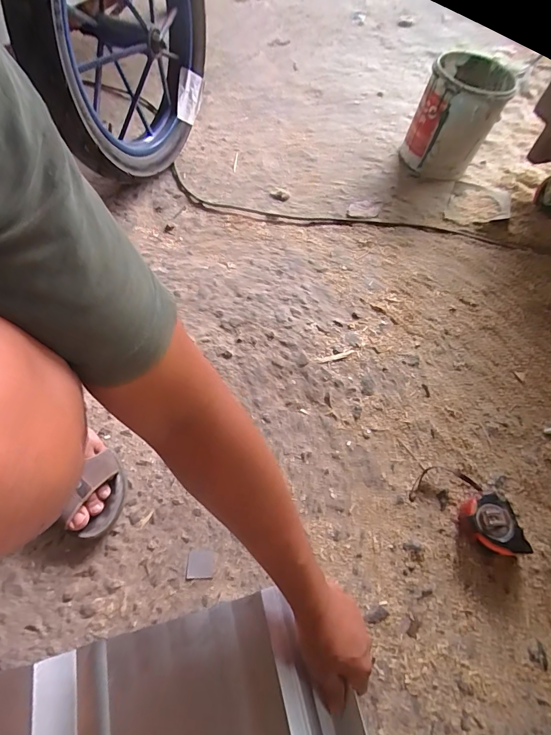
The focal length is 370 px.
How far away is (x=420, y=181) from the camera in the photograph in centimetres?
88.1

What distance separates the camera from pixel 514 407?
2.004 ft

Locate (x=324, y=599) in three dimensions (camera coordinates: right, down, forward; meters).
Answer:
(0.047, 0.221, 0.354)

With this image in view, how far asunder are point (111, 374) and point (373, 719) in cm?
48.7

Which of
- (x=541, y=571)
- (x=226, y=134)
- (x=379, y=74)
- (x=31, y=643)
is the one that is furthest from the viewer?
(x=379, y=74)

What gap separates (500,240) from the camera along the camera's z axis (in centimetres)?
79.2

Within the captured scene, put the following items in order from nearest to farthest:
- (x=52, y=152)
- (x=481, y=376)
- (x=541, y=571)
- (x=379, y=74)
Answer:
(x=52, y=152) → (x=541, y=571) → (x=481, y=376) → (x=379, y=74)

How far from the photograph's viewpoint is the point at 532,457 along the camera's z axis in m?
0.570

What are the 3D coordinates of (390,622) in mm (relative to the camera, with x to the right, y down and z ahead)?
(143, 318, 462)

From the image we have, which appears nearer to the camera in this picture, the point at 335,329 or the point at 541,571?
the point at 541,571

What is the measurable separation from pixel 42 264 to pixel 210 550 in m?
0.433

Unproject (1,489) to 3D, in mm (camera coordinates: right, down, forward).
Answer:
(-95, 42, 129)

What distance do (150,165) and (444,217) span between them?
0.641m

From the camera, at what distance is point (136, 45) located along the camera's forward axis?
0.690m

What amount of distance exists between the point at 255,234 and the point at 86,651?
73.6 centimetres

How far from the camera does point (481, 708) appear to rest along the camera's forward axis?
0.426 m

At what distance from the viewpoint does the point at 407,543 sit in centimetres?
50.6

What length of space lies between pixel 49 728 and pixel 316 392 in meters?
0.500

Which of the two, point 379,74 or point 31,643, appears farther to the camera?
point 379,74

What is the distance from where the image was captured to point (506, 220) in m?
0.812

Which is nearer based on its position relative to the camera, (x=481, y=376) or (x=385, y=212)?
(x=481, y=376)

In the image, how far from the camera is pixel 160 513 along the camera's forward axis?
0.507 m

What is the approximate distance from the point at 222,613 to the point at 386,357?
45.1 centimetres
